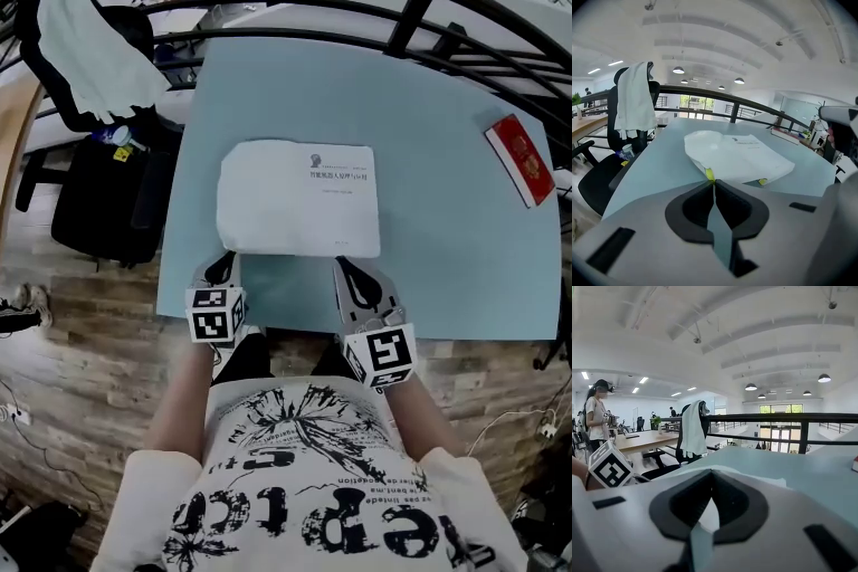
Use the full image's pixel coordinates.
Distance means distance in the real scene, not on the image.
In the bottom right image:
Prompt: Can you estimate how far the point at [721, 393] is from the point at [672, 355]? Spell it out.
Response: three hundred one centimetres

Prompt: Less than 100 centimetres between the lens and the point at [683, 468]? (yes/no)
Response: yes

Prompt: Does the point at [759, 392] appear deeper in the image than the point at [749, 338]? (yes/no)
Response: yes

Prompt: What's the z-distance of the point at [672, 355] from the camera? Spell it out.
Response: two hundred forty-nine centimetres

Prompt: Please report the distance between the lens and the point at [670, 379]. Spell it out.
Response: two hundred sixty-two centimetres

Prompt: Distance of the point at [721, 393] from the lens? Spell it out.
Response: four hundred ninety-three centimetres

Prompt: What depth would a depth sensor at the camera report for the point at [785, 375]? Spell it out.
Response: four hundred twenty-three centimetres

